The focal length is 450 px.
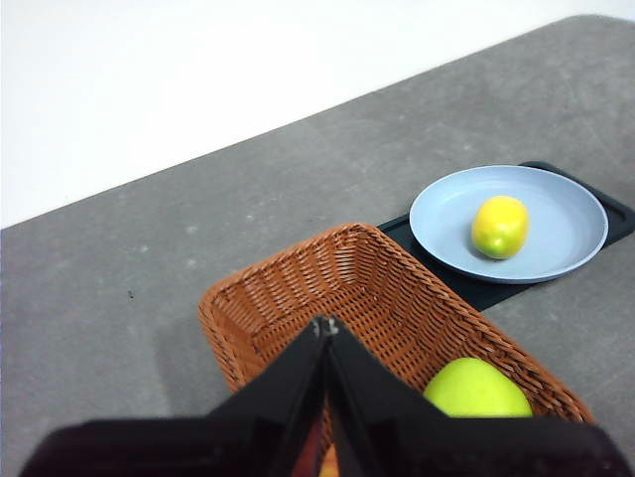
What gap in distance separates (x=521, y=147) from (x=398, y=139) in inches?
6.23

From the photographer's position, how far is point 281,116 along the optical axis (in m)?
0.763

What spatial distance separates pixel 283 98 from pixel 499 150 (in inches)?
14.23

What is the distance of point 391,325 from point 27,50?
0.556 metres

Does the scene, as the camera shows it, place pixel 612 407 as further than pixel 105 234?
No

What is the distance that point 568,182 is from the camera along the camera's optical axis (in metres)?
0.489

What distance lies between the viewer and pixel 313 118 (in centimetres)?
69.5

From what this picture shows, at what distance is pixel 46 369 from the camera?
0.473 metres

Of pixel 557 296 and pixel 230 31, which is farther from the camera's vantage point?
pixel 230 31

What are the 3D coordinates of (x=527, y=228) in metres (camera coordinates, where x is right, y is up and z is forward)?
(0.200, 0.011, 0.448)

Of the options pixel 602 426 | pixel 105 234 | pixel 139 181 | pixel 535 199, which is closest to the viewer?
pixel 602 426

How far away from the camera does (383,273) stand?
426 millimetres

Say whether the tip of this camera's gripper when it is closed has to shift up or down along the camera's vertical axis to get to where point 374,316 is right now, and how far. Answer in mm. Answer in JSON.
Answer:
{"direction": "down", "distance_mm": 47}

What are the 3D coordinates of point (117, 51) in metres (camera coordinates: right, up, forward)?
(-0.283, 0.256, 0.618)

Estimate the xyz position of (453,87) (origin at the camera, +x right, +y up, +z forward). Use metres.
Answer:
(0.201, 0.236, 0.705)

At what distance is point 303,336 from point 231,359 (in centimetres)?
27.2

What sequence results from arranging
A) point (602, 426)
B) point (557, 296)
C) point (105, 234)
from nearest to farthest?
point (602, 426) → point (557, 296) → point (105, 234)

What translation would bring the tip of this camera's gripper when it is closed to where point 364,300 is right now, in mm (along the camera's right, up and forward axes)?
(39, -34, 312)

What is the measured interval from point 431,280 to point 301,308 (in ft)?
0.466

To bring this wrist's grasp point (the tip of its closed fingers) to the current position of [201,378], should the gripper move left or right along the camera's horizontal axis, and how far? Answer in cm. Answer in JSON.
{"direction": "left", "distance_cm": 11.7}

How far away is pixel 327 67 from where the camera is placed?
0.759 meters

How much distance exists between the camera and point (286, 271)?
0.435 m

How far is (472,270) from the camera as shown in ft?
1.378

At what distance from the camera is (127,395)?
0.435m

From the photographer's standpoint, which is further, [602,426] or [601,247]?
[601,247]

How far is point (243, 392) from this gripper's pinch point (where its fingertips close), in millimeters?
48

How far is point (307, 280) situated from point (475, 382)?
0.197 m
